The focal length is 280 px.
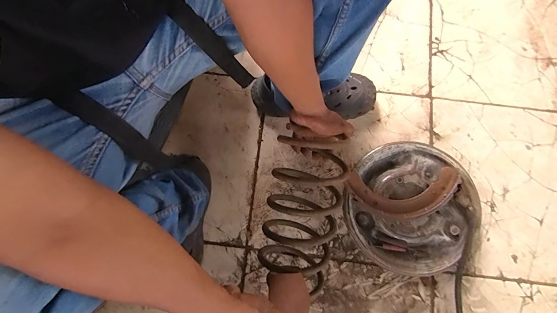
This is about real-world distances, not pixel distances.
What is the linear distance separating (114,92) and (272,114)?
38.1 cm

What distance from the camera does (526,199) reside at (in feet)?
2.113

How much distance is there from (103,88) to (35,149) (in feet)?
0.400

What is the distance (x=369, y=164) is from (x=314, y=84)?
0.273 meters

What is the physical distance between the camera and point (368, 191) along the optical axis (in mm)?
579

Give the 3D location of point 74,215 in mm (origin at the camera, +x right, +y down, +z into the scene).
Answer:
(-170, 49, 235)

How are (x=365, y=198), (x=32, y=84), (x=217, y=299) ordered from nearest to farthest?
(x=32, y=84) → (x=217, y=299) → (x=365, y=198)

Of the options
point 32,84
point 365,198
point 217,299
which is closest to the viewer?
point 32,84

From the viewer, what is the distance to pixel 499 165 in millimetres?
662

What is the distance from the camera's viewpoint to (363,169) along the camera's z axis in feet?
2.027

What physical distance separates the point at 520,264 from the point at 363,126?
0.444 meters

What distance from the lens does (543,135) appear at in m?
0.681

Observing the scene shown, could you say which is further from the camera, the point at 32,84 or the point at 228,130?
the point at 228,130

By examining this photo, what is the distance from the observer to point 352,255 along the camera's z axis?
619mm

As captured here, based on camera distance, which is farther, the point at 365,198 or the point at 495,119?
the point at 495,119

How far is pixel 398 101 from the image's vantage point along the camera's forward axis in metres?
0.701

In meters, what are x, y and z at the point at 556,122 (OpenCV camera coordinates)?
(0.678, -0.084, 0.688)

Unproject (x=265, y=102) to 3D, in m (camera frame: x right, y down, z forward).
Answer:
(-0.029, -0.122, 0.640)

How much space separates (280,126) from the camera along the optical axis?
674mm

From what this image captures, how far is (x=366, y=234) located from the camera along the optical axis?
0.598 meters

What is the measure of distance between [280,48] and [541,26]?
843 millimetres

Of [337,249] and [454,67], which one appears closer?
[337,249]

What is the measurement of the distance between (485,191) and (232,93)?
25.23 inches
